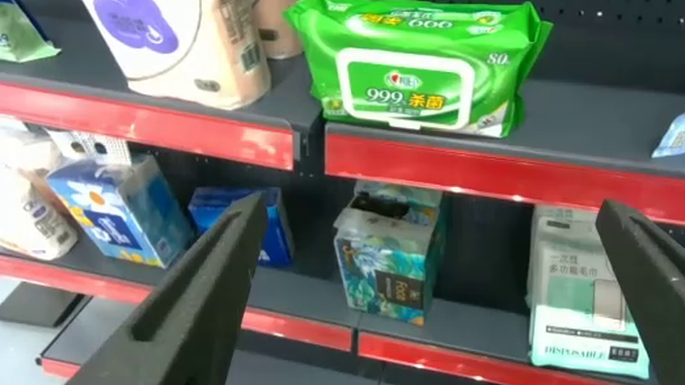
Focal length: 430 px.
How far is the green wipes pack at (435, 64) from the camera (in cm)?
36.4
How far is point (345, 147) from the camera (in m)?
0.415
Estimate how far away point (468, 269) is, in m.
0.785
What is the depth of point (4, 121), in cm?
69.5
